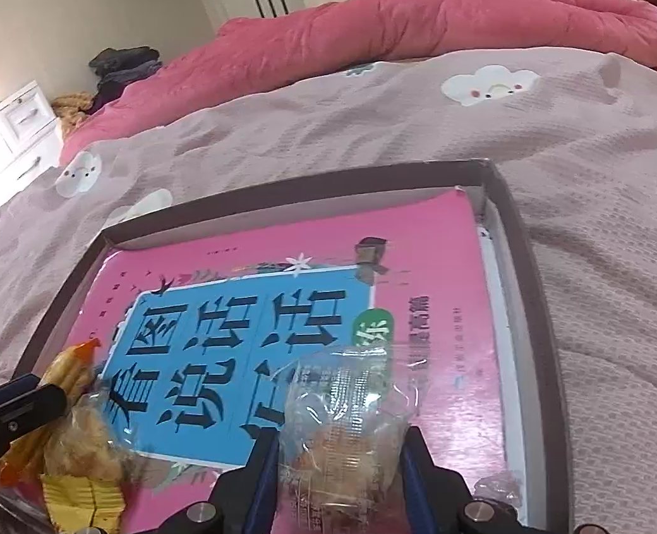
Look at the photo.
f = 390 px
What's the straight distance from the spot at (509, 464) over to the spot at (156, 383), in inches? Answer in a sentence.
distance from the spot at (509, 464) to the spot at (156, 383) is roughly 6.9 in
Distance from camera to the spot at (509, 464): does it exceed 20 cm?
nope
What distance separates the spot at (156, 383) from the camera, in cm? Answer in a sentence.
The camera is separated from the spot at (156, 383) by 18.9 cm.
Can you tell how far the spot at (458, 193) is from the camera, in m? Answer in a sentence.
The distance from the camera to the spot at (458, 193) is 0.217 m.
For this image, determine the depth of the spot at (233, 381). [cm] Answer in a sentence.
The distance from the camera to the spot at (233, 381) is 17.6 cm.
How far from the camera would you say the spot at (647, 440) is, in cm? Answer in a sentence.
The camera sees the spot at (647, 440) at a depth of 10.1 cm.
